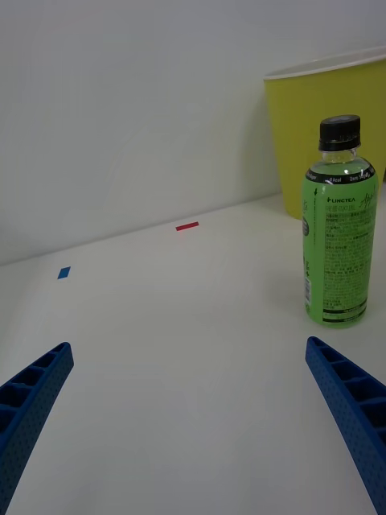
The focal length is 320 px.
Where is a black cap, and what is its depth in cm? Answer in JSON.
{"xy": [343, 131], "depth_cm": 24.3}
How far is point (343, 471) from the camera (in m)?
0.22
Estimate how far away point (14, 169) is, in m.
0.57
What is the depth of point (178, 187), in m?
0.63
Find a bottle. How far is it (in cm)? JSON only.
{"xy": [339, 201], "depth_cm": 25.9}
